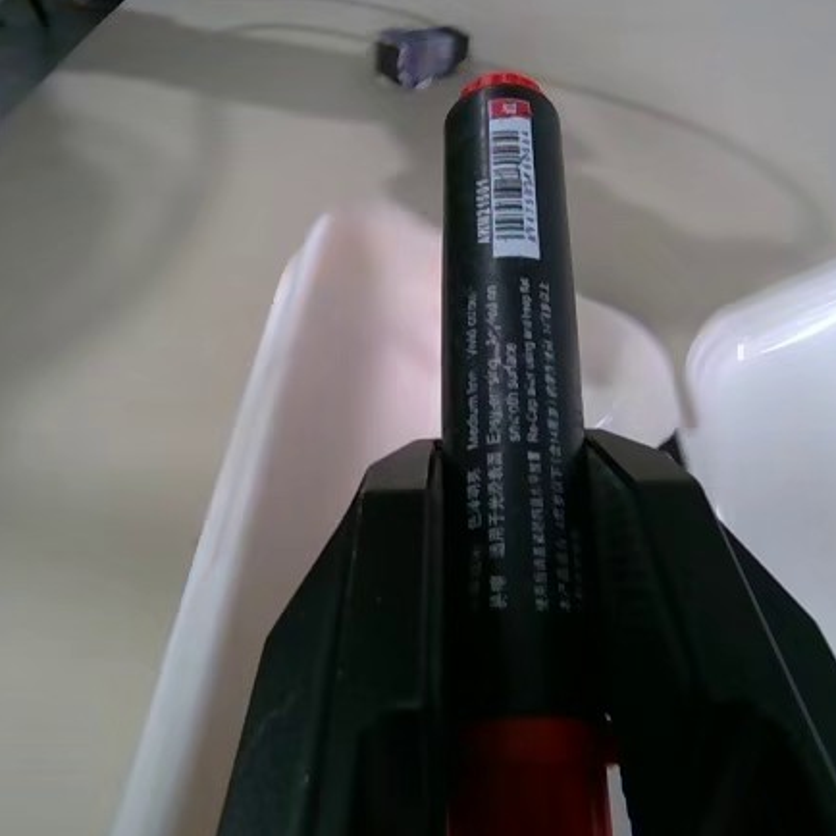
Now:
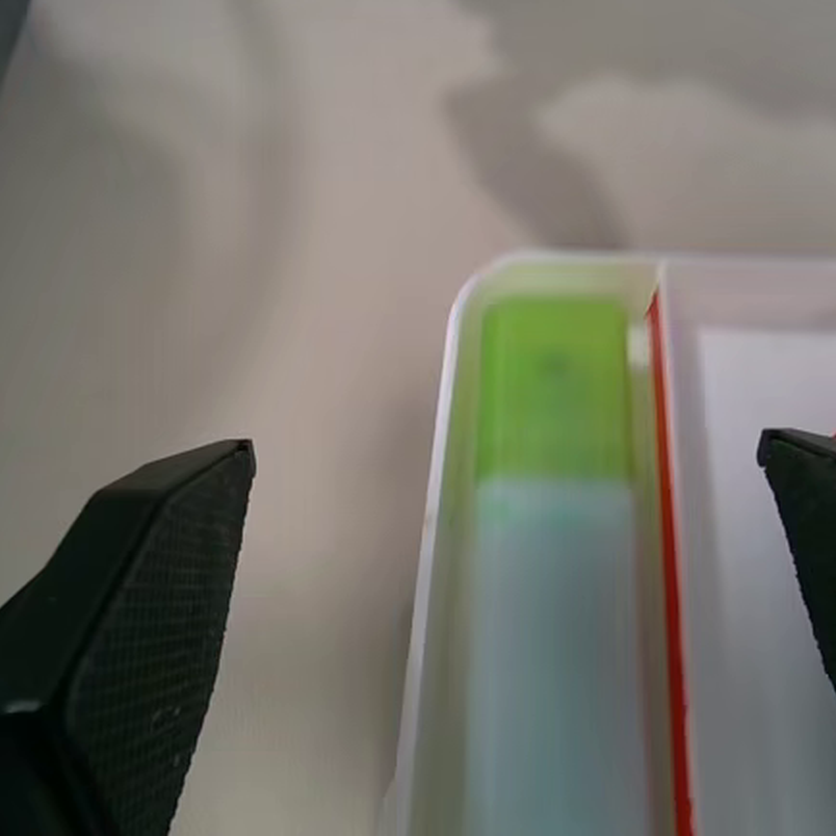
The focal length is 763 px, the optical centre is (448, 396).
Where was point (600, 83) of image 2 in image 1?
hidden
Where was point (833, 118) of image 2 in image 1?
[642, 247]
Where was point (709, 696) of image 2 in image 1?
hidden
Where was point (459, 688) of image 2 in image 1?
[178, 572]
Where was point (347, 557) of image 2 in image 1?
[125, 461]
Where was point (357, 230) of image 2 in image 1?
[235, 255]
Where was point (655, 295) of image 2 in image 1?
hidden
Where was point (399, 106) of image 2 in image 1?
[304, 185]
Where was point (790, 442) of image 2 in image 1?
on the gripper
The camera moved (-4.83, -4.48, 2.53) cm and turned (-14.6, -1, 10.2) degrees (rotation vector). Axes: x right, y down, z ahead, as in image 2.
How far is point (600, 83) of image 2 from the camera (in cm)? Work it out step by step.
In image 1: hidden, so can't triangulate
Estimated depth ≈ 20.7 cm
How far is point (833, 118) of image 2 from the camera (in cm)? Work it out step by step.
In image 1: (642, 247)
Lens distortion: small
Corrected for the turn = (642, 247) rotated by (14.6, 1, -10.2) degrees = (625, -9)
Disparity in x = 625 − 833 = -208 px
Pixels from centre = 625 − 448 = 177 px
Depth = (focal length × move right − pixels from centre × move ahead) / disparity = (763 × (-4.83) − 177 × 2.53) / (-208) = (-3685.29 − 447.81) / (-208) = -4133.1 / (-208) = 19.9 cm
